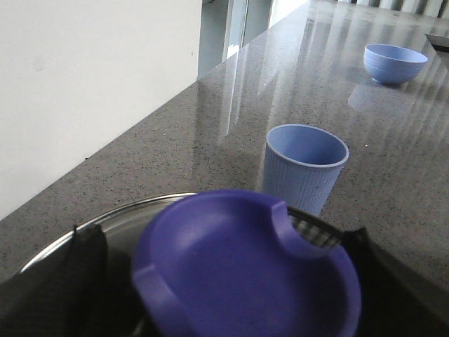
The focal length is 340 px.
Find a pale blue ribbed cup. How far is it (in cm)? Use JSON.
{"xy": [306, 157], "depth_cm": 38.8}
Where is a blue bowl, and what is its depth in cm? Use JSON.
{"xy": [391, 64], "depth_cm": 81.8}
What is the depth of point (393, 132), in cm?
64.3
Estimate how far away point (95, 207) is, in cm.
38.1
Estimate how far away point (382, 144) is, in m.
0.60
